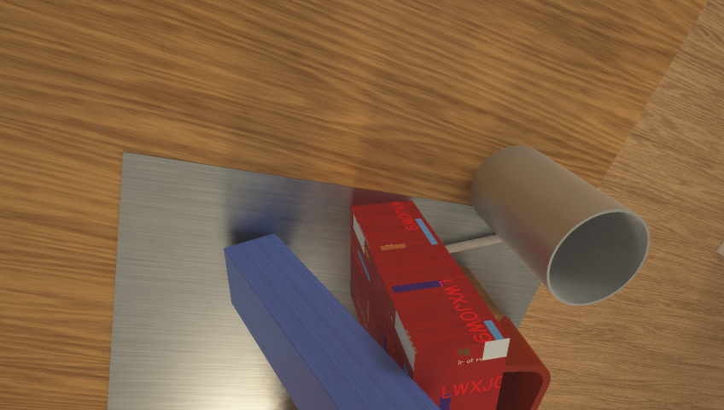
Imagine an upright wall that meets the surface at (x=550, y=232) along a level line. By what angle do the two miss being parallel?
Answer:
0 deg
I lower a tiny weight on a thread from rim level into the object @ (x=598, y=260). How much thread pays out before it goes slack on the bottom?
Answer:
0.12 metres
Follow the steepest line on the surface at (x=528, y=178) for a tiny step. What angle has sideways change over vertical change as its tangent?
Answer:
0 deg
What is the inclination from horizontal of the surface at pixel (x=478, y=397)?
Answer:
0 deg
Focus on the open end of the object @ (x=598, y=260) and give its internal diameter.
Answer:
0.07 metres
